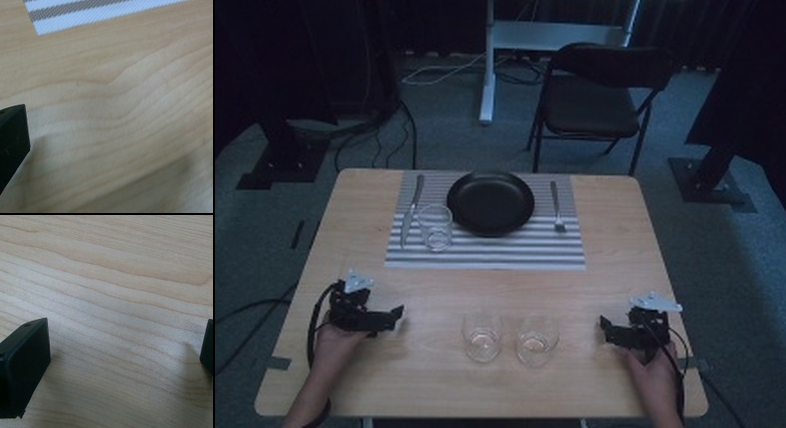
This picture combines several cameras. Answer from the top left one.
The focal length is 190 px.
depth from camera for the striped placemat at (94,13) I'd say 5.9 inches.
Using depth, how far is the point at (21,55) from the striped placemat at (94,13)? I'd say 2.6 inches.
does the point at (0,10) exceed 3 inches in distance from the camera Yes.
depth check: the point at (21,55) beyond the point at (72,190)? Yes.
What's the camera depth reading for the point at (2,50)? Around 5.0 inches.
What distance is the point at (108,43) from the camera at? Depth: 5.4 inches.
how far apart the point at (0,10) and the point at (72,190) Around 5.5 inches.
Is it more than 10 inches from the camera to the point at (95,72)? No.
